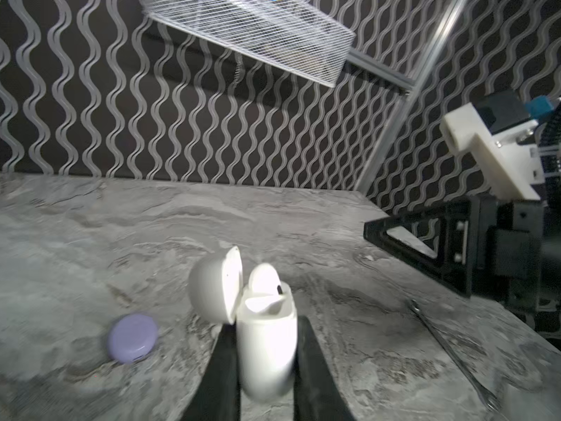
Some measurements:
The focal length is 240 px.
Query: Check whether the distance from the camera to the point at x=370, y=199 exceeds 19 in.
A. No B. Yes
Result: B.
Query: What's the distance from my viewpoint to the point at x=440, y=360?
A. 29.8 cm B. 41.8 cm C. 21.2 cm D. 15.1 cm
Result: B.
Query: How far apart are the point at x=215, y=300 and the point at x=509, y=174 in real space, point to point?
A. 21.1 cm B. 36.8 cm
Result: A.
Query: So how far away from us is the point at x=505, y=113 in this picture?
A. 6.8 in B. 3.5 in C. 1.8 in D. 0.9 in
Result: A.
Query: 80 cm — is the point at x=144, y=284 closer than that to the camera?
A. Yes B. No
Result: A.
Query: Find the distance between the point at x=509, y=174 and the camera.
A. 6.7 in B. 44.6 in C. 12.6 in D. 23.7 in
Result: A.
